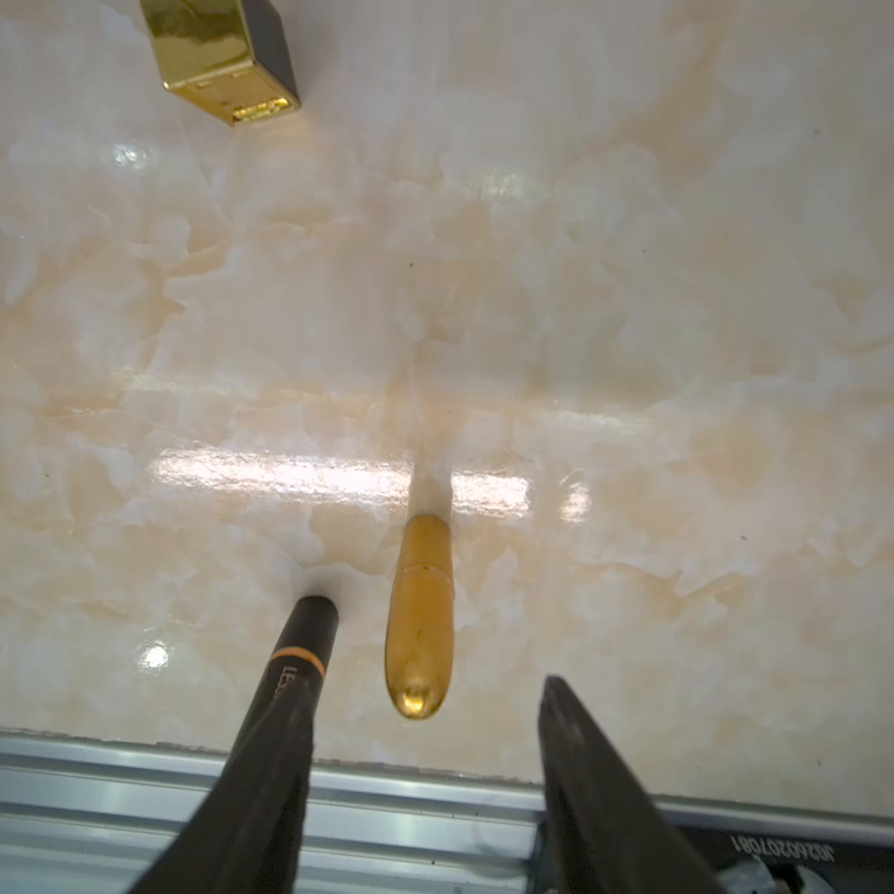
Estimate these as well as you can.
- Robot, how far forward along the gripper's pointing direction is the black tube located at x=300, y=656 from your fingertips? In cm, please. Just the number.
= 5.5
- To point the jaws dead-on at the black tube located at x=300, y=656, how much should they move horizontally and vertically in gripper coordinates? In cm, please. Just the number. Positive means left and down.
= 4.3, 5.0
